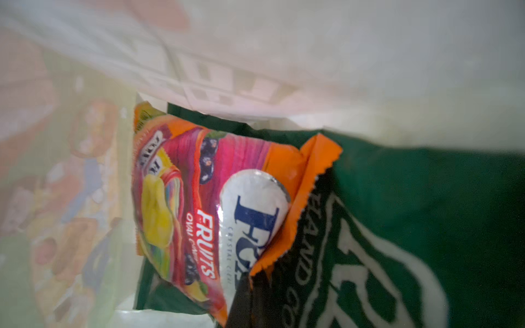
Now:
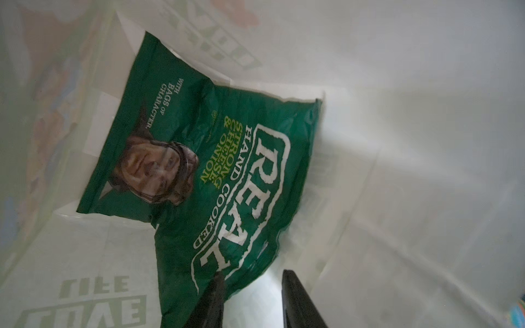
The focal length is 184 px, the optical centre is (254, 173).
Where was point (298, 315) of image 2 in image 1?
on the gripper
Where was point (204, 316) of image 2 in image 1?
on the gripper
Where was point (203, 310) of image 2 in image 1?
on the gripper
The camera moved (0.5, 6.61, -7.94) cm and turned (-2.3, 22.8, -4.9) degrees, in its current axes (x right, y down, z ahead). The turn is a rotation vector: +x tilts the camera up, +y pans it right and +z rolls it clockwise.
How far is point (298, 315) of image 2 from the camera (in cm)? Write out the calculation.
Same point in image 1: it moves with the camera, so can't triangulate
Estimated depth: about 6.5 cm
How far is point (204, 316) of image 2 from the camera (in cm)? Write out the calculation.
Same point in image 1: it moves with the camera, so can't triangulate
Estimated depth: about 6.5 cm
